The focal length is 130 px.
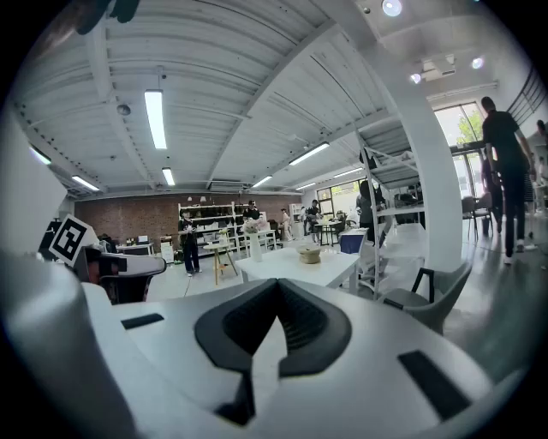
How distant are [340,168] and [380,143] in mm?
3222

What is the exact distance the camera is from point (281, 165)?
13.174 feet

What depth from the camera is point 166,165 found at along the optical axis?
9.008 feet

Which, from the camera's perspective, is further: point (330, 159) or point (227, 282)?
point (330, 159)

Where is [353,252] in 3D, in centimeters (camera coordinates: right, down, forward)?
(131.3, 63.3, 202.7)

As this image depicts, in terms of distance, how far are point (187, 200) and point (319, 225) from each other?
16.063 ft

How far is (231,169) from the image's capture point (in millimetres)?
3955

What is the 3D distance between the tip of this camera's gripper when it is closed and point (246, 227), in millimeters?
910

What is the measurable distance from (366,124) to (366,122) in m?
0.063

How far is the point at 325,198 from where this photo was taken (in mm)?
4866

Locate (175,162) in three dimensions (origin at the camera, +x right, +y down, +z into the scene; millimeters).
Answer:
(-2726, -1426, 2719)

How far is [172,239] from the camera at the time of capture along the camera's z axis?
3.762 meters

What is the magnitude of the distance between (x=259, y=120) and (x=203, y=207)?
365.5 centimetres

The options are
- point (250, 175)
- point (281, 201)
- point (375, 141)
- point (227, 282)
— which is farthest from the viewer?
point (281, 201)

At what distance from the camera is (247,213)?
3.974 metres

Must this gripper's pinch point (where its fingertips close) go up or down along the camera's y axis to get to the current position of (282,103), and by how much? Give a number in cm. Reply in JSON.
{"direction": "up", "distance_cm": 186.8}

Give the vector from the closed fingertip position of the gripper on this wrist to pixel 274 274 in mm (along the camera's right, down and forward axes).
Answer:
(-15, 292, 613)

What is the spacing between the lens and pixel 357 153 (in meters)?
3.544

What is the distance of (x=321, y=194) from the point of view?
195.77 inches

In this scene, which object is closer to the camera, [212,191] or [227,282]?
[227,282]

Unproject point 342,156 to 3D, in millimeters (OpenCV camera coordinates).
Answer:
(2111, -1957, 3727)

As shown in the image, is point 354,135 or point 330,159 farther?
point 330,159

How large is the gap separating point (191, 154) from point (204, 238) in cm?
284.1

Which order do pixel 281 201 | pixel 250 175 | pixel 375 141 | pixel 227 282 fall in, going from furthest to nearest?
pixel 281 201, pixel 250 175, pixel 227 282, pixel 375 141

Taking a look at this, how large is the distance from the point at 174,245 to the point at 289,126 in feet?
16.530

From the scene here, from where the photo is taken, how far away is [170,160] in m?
2.591

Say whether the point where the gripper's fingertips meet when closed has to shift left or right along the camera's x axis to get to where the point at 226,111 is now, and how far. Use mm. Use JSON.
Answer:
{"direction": "left", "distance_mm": 734}
